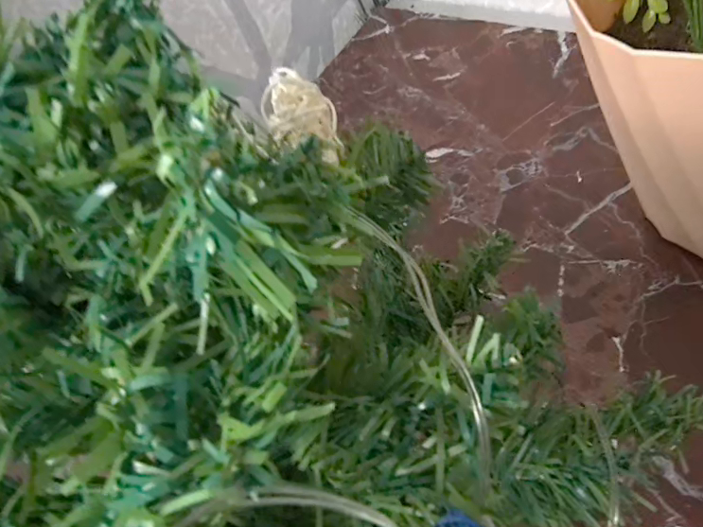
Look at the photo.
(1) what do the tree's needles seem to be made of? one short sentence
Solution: They seem to be made of thin plastic strips.
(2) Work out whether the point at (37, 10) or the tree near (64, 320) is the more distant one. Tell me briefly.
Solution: Looks like the point at (37, 10).
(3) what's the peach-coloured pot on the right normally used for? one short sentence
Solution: It's used for holding soil and growing plants.
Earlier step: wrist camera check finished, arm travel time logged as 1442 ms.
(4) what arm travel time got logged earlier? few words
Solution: 1442 ms
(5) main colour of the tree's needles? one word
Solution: Green
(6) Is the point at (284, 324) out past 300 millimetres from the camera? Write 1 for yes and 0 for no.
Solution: 0
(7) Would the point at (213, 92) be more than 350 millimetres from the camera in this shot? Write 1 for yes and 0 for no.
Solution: 0
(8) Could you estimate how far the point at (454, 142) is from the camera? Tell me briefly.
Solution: Estimated at 632 millimetres.
